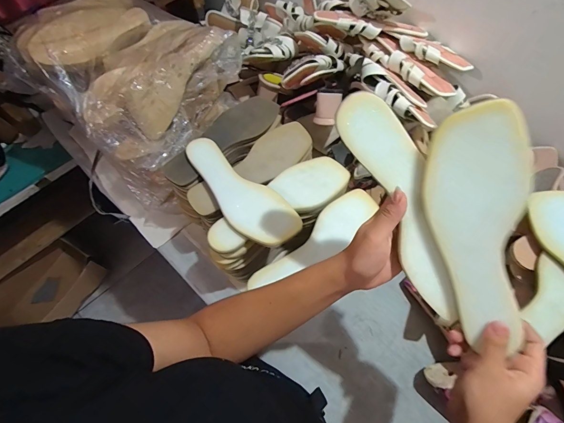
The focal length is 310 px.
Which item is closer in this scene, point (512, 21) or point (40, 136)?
point (512, 21)

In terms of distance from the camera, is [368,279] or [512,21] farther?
[512,21]

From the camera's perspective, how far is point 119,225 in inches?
57.34

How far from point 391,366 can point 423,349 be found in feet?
0.221

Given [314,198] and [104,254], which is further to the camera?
[104,254]

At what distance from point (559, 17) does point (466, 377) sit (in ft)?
1.941

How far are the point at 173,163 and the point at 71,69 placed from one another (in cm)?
26.1

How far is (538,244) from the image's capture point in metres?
0.460

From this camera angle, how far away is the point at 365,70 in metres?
0.598

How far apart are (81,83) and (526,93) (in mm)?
838

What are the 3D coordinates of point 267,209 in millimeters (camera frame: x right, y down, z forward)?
(-20, -4, 470)

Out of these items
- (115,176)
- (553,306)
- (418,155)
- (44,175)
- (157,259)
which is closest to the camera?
(418,155)

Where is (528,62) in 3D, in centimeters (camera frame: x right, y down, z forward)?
(46.2, -27.9, 55.1)

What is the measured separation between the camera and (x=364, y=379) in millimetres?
536

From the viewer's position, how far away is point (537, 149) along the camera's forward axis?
2.019 feet

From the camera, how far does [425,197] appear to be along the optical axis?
0.936 ft

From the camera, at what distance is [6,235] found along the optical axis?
123.3 cm

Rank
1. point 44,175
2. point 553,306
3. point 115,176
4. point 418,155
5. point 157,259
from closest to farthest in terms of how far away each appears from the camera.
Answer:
point 418,155 → point 553,306 → point 115,176 → point 44,175 → point 157,259

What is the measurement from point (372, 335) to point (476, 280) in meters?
0.329

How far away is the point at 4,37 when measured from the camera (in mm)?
865

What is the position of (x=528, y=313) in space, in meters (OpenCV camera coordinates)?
(0.358, 0.148, 0.435)

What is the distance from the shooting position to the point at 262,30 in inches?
34.53

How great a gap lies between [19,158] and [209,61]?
784 millimetres
